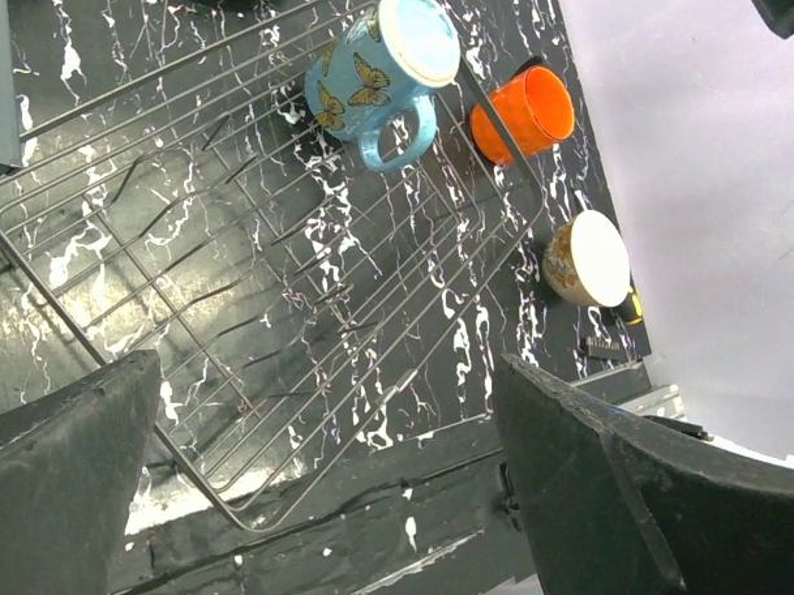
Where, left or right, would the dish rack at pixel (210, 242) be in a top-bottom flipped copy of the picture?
Left.
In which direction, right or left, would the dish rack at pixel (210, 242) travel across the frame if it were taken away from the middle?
Left.
